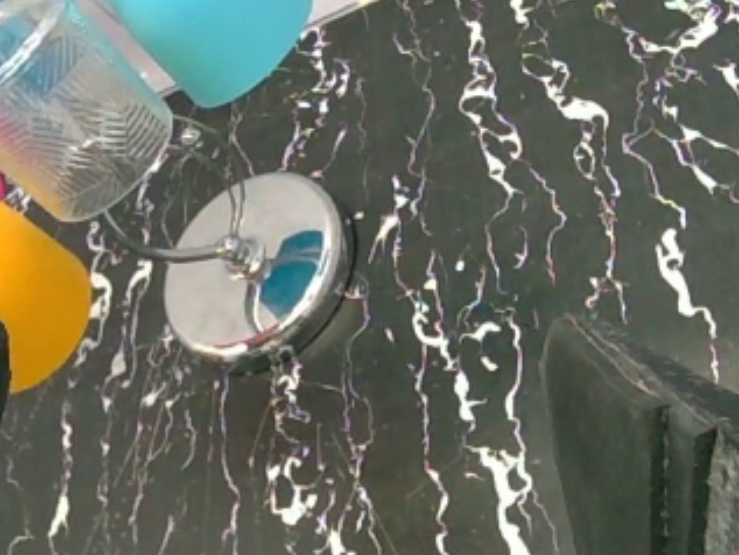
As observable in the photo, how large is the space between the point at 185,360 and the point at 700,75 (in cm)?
37.6

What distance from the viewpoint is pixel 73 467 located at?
0.64 m

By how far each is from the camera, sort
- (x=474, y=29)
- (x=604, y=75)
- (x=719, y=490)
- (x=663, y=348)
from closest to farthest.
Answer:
(x=719, y=490) < (x=663, y=348) < (x=604, y=75) < (x=474, y=29)

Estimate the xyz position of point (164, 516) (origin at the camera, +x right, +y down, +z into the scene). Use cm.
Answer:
(-13.0, 15.0, 58.0)

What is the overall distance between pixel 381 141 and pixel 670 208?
0.21 meters

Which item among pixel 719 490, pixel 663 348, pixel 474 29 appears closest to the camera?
pixel 719 490

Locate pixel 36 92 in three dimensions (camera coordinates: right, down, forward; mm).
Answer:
(-124, -69, 333)

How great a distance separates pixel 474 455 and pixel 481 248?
0.13 metres

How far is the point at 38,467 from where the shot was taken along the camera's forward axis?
0.65 m

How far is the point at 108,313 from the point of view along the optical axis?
0.69 m

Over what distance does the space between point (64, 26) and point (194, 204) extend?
1.209 ft

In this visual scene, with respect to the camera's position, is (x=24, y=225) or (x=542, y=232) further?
(x=542, y=232)

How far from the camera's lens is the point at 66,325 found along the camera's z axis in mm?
434

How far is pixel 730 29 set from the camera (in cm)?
53.7

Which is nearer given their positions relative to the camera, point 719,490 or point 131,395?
point 719,490

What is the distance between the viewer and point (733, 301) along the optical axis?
46.7 centimetres

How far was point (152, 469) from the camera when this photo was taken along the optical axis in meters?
0.60

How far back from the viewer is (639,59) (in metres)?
0.56

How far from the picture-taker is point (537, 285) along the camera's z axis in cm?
52.5

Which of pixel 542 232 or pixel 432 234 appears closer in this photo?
pixel 542 232

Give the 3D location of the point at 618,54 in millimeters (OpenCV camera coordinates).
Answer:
(154, -138, 569)

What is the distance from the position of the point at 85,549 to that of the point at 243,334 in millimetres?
177

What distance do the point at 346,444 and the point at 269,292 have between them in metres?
0.12
